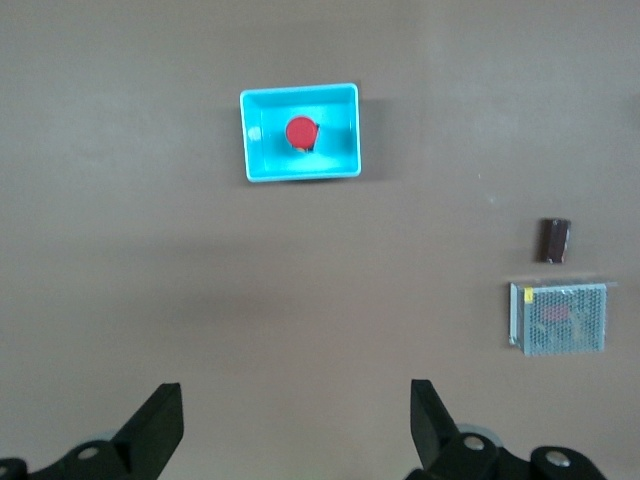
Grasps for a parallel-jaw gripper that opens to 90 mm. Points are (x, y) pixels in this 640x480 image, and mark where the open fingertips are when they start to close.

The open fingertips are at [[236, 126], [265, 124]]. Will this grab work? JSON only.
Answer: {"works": true}

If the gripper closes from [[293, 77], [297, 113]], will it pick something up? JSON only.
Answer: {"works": true}

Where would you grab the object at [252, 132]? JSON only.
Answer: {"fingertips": [[274, 80], [285, 112]]}

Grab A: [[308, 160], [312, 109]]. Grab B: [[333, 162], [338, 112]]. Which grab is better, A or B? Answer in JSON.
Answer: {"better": "A", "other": "misses"}

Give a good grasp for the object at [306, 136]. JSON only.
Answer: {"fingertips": [[289, 152], [319, 115]]}

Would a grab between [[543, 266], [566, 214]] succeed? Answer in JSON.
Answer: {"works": true}

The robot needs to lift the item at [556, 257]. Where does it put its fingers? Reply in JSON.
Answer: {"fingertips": [[537, 239], [569, 242]]}

